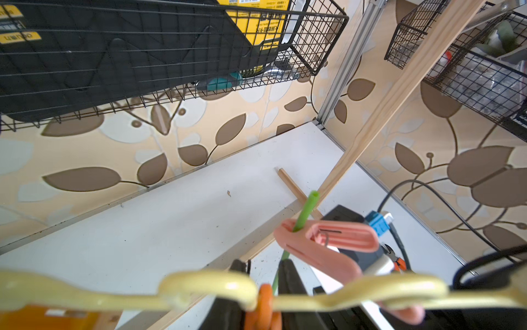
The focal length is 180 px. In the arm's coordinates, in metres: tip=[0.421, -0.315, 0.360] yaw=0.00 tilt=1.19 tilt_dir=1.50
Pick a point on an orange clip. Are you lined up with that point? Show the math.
Orange clip: at (260, 319)
Going straight down, the gripper lands at: (231, 317)
Offset right in the image ≈ -0.004 m
Offset up in the image ≈ -0.020 m
Image right, in the arm's axes = (cos(yaw), sin(yaw)) = (cos(0.00), sin(0.00)) = (1.000, 0.000)
Image up, in the arm's axes = (-sin(yaw), cos(yaw)) = (0.000, 1.000)
Move = offset right * image right + offset up * image up = -0.004 * (1.000, 0.000) + (-0.020) * (0.000, 1.000) = (-0.004, -0.020) m
New position = tip + move = (0.421, -0.315) + (-0.004, -0.020) = (0.417, -0.335) m
Distance to move = sqrt((-0.004)^2 + (-0.020)^2) = 0.02040 m
Lined up (within 0.02 m)? 0.02040 >= 0.02, so no
